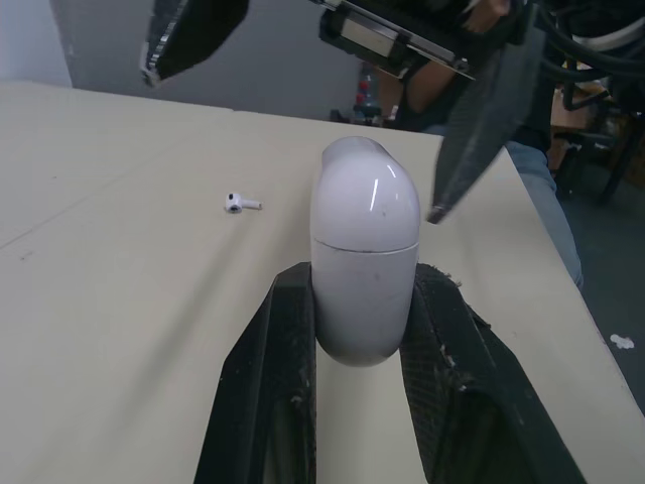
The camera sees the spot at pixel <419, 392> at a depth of 71 mm.
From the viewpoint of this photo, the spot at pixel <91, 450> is 157 mm away.
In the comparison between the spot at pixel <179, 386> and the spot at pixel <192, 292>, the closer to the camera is the spot at pixel <179, 386>.
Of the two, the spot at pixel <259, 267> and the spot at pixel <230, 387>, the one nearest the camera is the spot at pixel <230, 387>.
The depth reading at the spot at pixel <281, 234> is 306 mm.
